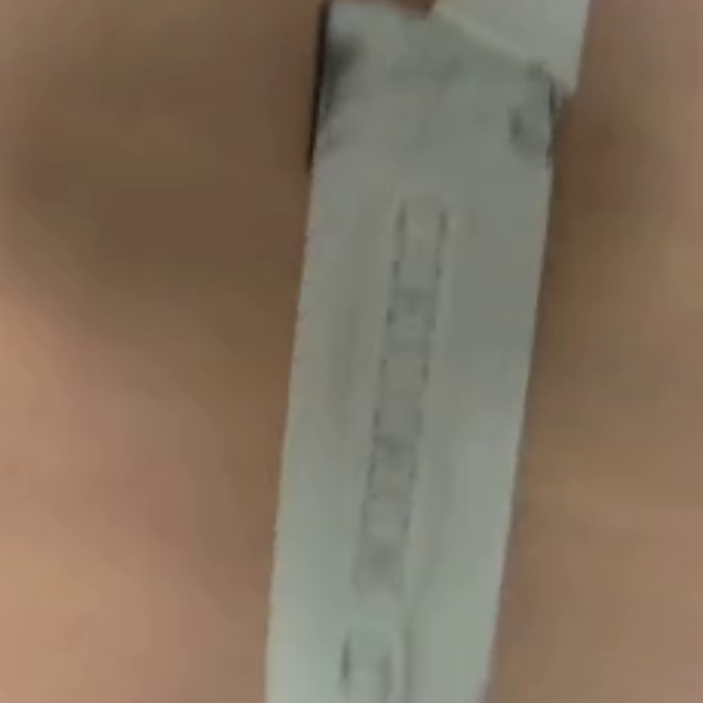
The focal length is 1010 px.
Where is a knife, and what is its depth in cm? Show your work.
Position in the image: (449, 78)
Opposite edges: (300, 325), (530, 366)
Apparent size = sqrt((530 - 300)^2 + (366 - 325)^2) = 234 px
Physical size: about 4.1 cm
Distance = focal length * physical size / apparent size = 1010 * 4.1 / 234 = 17.7 cm
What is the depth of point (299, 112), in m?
0.189
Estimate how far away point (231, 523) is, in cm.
18.4
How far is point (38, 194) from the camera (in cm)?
18.6
